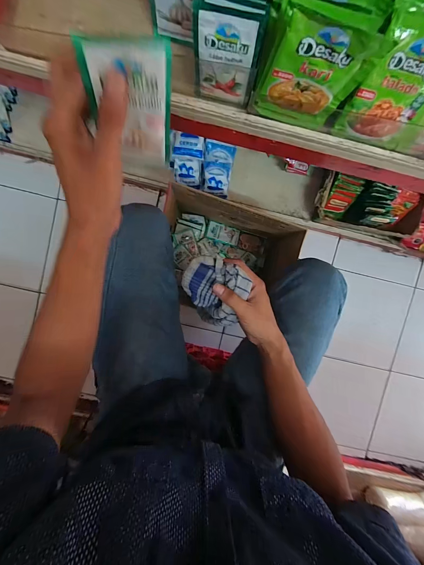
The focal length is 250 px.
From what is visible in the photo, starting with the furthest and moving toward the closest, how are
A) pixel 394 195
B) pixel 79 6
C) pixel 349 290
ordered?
pixel 349 290 → pixel 394 195 → pixel 79 6

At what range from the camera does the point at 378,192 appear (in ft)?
2.19

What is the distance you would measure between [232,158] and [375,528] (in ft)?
2.39

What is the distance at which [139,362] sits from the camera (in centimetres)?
41.5

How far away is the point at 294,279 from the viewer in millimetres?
495

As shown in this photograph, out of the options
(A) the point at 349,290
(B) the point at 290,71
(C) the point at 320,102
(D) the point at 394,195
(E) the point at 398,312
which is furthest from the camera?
(A) the point at 349,290

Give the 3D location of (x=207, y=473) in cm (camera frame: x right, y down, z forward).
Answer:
(-0.4, 20.9, 27.8)

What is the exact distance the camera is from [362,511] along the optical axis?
1.073ft

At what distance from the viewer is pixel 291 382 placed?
0.40m

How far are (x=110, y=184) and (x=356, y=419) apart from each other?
110.0 centimetres

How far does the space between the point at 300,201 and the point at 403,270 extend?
46.2 cm

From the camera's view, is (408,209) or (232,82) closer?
(232,82)

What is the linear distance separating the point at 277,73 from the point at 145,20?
0.20 meters

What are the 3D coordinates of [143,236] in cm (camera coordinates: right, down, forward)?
(-11.7, -8.0, 43.7)

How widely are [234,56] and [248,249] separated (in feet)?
1.84

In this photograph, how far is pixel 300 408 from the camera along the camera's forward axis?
0.39m

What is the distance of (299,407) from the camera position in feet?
1.26

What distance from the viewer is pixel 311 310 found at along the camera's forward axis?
456mm

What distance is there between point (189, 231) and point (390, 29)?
0.59 m

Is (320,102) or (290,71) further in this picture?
(320,102)

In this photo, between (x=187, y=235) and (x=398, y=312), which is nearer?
(x=187, y=235)

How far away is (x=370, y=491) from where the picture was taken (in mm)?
810

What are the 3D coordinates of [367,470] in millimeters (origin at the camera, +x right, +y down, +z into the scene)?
(512, 619, 839)
